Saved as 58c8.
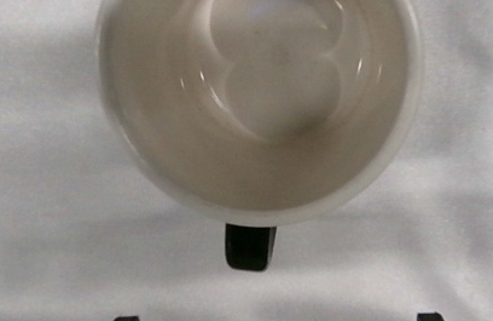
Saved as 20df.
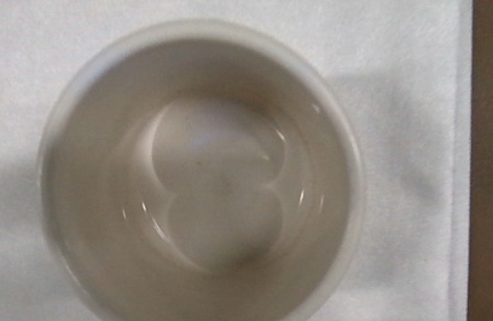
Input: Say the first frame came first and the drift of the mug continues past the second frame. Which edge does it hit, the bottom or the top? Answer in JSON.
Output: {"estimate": "the bottom"}
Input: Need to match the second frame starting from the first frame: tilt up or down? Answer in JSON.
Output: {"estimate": "up"}
